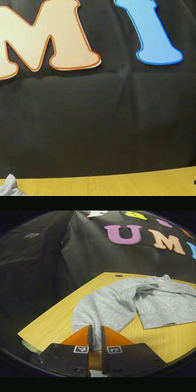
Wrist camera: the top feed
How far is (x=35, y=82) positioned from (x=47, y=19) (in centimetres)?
23.6

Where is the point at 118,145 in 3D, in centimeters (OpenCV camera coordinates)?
(6.4, 15.0, 62.2)

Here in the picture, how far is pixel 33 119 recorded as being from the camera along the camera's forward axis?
59.8 centimetres

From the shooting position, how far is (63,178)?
0.574m

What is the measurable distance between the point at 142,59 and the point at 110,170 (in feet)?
1.264

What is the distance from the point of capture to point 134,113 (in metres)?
0.632

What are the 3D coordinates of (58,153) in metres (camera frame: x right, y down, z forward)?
(-0.112, 0.182, 0.601)

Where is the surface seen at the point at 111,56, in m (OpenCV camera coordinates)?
(0.050, -0.141, 0.642)

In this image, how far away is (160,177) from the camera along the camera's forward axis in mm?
563

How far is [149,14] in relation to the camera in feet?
2.236

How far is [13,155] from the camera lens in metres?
0.586

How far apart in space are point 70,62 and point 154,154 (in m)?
0.393

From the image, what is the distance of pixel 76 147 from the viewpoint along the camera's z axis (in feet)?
1.994

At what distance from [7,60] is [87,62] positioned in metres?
0.236

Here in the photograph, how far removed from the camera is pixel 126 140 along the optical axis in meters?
0.625

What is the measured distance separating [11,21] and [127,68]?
0.387 m

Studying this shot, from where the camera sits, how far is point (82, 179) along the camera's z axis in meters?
0.566

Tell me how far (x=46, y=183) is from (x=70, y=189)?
0.264 ft
